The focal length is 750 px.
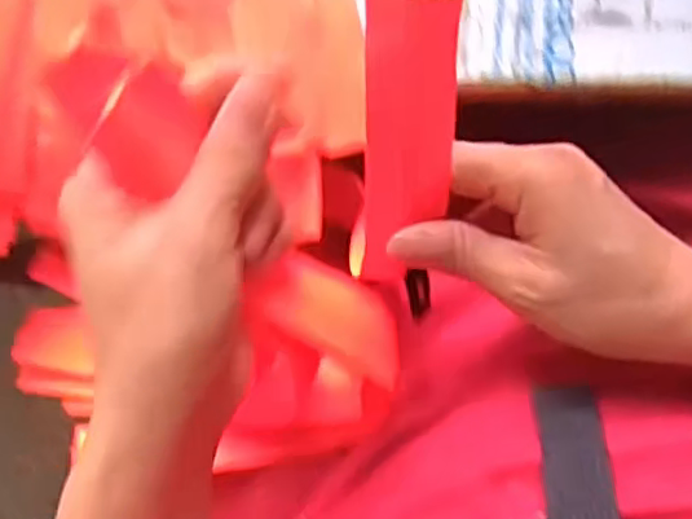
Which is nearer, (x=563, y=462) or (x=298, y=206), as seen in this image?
(x=563, y=462)

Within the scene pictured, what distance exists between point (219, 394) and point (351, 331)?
2.86 inches

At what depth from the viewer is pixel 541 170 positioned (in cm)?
27.7

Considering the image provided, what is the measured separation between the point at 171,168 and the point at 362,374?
4.70 inches

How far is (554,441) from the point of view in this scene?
280mm

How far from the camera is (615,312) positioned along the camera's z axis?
27.5 centimetres

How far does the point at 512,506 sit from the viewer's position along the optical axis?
26.9 cm

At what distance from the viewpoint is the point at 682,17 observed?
37.9 cm

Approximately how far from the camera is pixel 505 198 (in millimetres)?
284

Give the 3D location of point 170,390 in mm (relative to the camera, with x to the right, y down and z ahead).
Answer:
(-53, 40, 231)

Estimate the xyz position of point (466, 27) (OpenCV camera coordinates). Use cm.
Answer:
(6.1, -11.5, 37.8)

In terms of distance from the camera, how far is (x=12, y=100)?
368 millimetres

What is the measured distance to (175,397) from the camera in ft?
0.764

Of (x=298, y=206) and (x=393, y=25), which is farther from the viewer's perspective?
(x=298, y=206)

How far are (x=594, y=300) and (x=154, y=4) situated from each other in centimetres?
24.3

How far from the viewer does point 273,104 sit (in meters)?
0.247

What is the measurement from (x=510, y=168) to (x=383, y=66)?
0.199 feet

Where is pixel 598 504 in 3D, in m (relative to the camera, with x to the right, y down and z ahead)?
(0.087, 0.084, 0.252)

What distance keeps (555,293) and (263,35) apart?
196mm

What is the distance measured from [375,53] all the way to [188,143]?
0.072m
